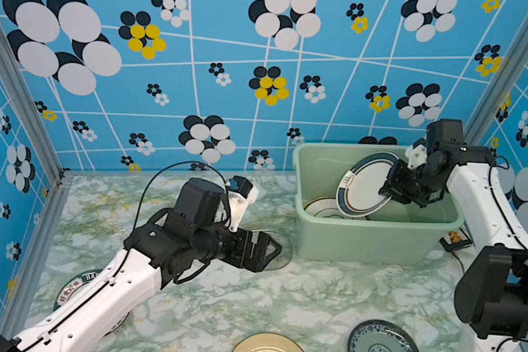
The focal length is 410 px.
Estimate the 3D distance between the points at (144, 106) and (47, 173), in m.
0.382
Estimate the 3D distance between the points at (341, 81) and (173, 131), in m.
0.470
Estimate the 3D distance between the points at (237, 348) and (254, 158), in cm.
58.1
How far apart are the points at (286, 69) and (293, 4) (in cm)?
16.0
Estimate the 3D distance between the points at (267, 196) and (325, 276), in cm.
29.3
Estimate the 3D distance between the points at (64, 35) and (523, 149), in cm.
110.0
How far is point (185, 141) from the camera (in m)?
1.192
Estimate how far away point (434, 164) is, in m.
0.723
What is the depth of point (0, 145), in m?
1.001
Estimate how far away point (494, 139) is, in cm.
106.8
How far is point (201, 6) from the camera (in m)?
0.903
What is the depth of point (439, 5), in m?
0.893
